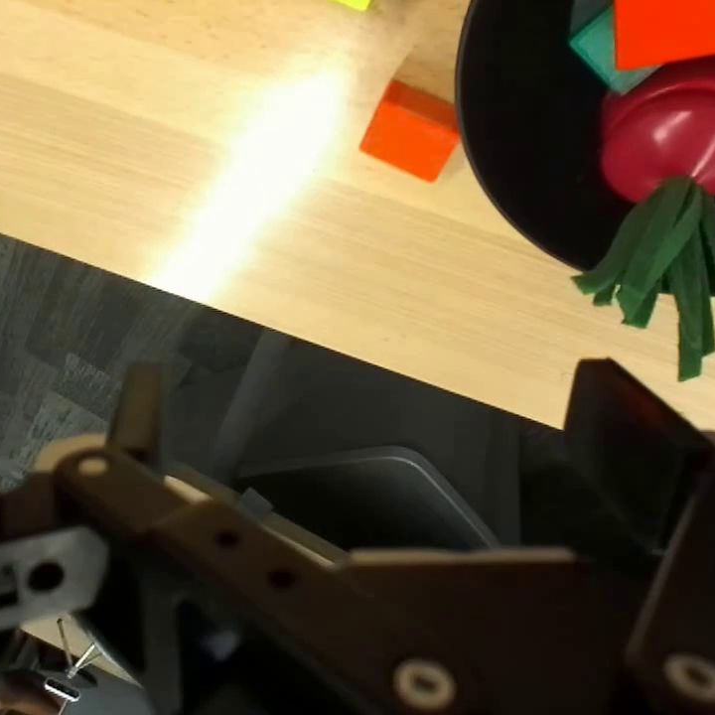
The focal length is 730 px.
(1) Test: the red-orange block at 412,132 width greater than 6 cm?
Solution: No.
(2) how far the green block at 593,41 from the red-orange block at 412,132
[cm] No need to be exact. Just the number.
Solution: 8
